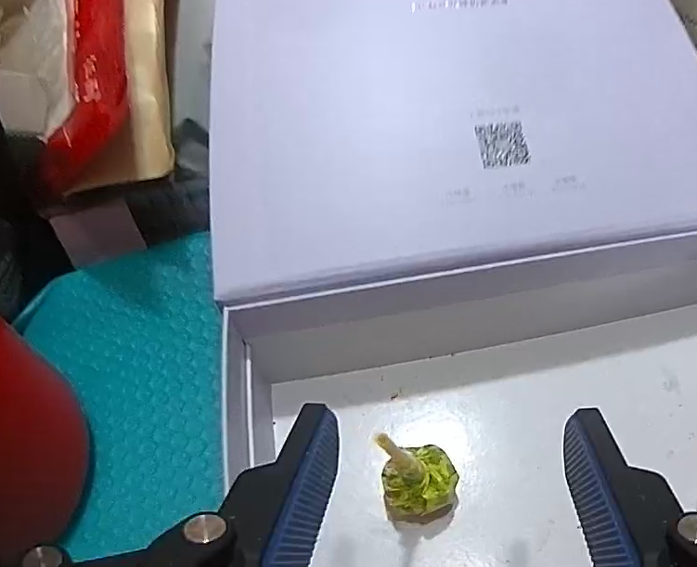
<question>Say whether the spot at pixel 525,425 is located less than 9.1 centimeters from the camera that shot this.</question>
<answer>No</answer>
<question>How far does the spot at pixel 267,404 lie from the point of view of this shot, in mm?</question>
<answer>222 millimeters</answer>
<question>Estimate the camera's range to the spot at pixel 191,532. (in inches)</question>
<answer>3.2 inches</answer>
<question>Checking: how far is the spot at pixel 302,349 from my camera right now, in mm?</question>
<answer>218 millimeters</answer>
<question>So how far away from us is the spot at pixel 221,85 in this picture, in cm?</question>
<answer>22.1 centimeters</answer>
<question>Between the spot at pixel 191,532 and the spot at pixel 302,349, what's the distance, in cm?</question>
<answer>13.8 centimeters</answer>
